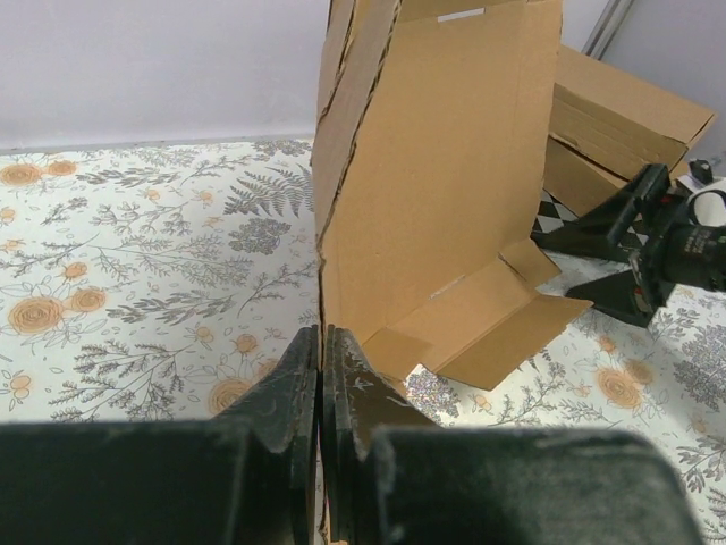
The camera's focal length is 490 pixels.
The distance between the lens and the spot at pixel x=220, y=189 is 557 mm.
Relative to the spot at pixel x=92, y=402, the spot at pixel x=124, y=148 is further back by 225 mm.
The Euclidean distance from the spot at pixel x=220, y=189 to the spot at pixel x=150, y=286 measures 168 mm.
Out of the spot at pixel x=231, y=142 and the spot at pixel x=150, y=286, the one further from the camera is the spot at pixel x=231, y=142.
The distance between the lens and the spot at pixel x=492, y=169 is 449 mm.
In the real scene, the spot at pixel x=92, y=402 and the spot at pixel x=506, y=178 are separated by 402 mm, point to point.
